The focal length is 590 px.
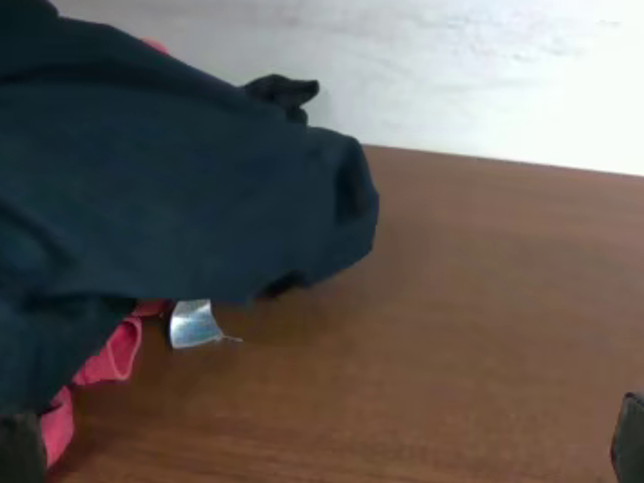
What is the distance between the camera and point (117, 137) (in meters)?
0.30

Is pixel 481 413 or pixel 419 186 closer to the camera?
pixel 481 413

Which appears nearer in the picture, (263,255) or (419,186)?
(263,255)

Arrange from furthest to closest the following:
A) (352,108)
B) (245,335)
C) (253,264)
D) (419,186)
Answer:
(352,108) → (419,186) → (245,335) → (253,264)

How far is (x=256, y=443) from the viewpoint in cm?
29.9

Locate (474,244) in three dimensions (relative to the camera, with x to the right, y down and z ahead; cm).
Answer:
(12.1, 0.2, 46.7)

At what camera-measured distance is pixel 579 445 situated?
1.004ft

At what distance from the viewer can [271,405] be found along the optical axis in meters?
0.32

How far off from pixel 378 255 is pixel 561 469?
0.20m

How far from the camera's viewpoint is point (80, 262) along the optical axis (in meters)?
0.26

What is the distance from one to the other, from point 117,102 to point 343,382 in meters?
0.20

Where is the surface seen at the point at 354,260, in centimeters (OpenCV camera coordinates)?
(2.1, 1.2, 36.7)

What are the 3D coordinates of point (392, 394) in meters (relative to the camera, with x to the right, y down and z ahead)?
(0.040, 0.085, 0.331)

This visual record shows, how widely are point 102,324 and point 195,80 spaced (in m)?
0.16

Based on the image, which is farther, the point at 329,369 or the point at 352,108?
the point at 352,108

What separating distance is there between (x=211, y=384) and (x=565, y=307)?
0.24 metres

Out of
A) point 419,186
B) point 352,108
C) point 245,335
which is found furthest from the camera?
point 352,108

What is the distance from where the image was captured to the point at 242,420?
1.024 feet

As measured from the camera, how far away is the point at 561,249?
46.5cm

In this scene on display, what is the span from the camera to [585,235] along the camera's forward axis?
0.48 meters

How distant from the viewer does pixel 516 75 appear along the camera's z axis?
0.56 m

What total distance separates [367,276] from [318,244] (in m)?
0.10

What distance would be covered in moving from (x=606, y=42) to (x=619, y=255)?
0.686 feet
